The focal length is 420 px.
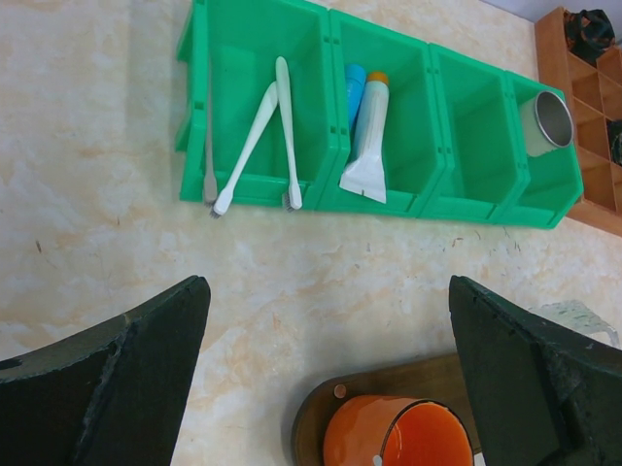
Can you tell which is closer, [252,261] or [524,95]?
[252,261]

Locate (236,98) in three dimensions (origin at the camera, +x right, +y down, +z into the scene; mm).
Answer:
(-71, -129, 406)

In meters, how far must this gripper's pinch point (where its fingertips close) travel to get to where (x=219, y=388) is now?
0.237

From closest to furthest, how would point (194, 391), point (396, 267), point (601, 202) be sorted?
point (194, 391) → point (396, 267) → point (601, 202)

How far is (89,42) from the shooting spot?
0.358 m

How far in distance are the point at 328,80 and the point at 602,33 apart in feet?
1.878

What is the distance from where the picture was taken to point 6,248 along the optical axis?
300mm

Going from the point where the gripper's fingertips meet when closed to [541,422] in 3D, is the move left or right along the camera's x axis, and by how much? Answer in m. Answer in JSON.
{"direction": "right", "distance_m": 0.041}

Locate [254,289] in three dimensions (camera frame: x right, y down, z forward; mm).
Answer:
(-50, 51, 376)

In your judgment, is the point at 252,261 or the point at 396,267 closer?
the point at 252,261

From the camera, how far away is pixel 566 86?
62.9cm

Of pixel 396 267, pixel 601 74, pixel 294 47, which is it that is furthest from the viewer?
pixel 601 74

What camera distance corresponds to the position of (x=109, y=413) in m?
0.084

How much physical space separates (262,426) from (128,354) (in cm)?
29.5

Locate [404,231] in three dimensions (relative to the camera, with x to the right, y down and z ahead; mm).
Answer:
(106, -2, 470)

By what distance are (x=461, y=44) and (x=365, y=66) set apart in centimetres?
23.3

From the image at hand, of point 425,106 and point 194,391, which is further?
point 425,106

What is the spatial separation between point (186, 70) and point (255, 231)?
0.163 meters

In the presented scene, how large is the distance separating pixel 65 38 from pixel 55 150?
3.93 inches

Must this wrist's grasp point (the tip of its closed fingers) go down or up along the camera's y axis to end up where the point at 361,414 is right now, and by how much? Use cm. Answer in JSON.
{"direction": "down", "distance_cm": 11.8}

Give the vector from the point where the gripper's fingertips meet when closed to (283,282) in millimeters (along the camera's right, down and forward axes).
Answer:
(-31, 27, 241)

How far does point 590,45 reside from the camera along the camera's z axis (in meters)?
0.650

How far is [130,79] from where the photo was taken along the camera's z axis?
0.367 metres

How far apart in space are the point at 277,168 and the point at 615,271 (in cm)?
59.9

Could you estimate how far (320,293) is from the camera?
1.327ft

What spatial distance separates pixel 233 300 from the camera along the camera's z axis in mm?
365

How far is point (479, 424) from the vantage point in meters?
0.118
